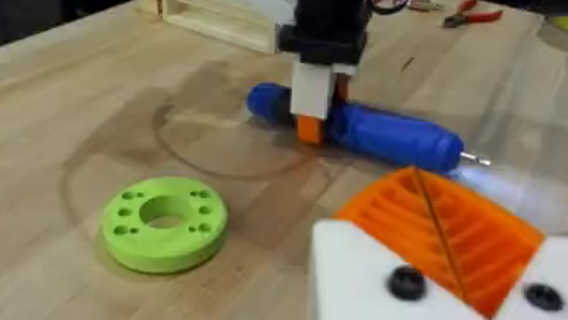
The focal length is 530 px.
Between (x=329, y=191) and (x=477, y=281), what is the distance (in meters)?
0.330

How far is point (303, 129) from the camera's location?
1.606 ft

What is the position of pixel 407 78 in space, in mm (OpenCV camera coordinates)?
(151, -99, 648)

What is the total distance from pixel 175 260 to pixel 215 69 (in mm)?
322

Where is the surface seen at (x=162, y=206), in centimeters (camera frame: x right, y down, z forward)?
(-9.2, 3.5, 40.8)

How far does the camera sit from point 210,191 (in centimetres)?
41.3

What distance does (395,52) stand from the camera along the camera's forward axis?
0.709 meters

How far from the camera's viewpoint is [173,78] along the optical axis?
23.86 inches

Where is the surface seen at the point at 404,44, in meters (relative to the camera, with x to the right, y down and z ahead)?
(0.167, -0.160, 0.735)

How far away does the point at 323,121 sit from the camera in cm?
47.6

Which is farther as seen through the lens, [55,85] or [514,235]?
[55,85]

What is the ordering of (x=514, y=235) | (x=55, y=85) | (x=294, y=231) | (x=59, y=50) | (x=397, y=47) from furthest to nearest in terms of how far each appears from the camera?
(x=397, y=47) > (x=59, y=50) > (x=55, y=85) > (x=294, y=231) > (x=514, y=235)

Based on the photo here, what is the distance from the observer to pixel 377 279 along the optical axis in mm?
118

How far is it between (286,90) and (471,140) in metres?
0.195

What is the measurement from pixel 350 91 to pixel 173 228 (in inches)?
12.00

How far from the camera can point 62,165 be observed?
1.514 feet

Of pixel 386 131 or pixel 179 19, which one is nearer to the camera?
pixel 386 131

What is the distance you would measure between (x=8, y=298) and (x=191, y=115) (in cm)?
25.2

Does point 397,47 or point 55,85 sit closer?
point 55,85

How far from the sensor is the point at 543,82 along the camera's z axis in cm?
66.2

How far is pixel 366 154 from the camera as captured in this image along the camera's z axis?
19.92 inches

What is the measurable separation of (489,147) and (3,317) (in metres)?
0.440

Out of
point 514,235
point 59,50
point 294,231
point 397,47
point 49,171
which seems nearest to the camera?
point 514,235
